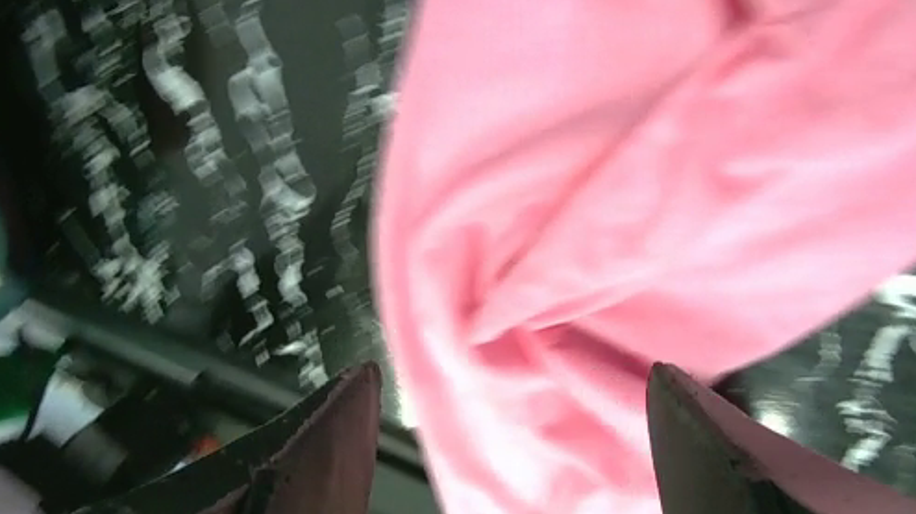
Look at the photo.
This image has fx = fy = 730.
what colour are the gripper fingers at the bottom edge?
The gripper fingers are dark grey, close to black.

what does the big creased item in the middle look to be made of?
soft, thin fabric

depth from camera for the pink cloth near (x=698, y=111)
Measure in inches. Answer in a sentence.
The depth is 9.2 inches.

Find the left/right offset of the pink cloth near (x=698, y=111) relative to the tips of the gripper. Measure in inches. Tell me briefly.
Roughly 2.4 inches to the right.

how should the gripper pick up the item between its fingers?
pinch a raised fold gently

